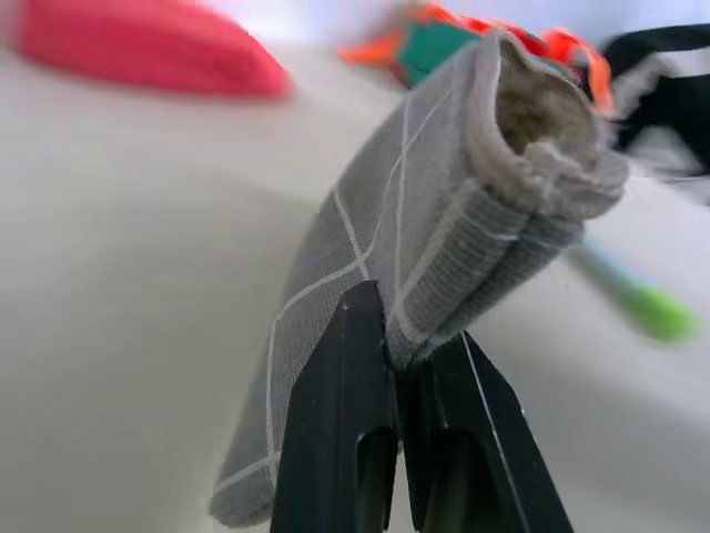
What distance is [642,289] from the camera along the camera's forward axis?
33.6cm

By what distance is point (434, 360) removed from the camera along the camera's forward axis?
6.5 cm

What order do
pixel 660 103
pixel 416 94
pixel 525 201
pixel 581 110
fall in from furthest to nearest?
pixel 660 103 > pixel 416 94 > pixel 581 110 > pixel 525 201

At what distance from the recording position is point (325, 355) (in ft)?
0.214

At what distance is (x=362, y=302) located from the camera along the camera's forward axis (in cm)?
7.5

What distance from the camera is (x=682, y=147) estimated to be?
0.850 m

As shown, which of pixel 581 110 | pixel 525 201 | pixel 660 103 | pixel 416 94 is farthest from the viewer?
pixel 660 103

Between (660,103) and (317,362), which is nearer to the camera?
(317,362)

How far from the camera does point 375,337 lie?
0.220 ft

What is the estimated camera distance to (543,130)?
3.00 inches

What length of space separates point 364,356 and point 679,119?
103.2 centimetres

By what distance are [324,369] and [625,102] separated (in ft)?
3.320

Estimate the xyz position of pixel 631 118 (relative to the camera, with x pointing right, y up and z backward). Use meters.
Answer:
(0.557, 0.300, -0.864)

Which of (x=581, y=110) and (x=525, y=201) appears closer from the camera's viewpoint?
(x=525, y=201)

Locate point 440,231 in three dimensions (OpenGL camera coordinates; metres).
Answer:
(0.012, 0.005, -0.059)

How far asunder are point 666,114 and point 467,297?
1.018 meters

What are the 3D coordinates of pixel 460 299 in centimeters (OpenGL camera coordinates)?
(1.5, -0.4, -6.1)

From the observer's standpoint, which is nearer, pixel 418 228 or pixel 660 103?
pixel 418 228

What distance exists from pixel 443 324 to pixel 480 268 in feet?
0.035

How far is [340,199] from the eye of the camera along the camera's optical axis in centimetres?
14.0

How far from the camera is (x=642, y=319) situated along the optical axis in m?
0.315

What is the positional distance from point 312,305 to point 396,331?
0.054m
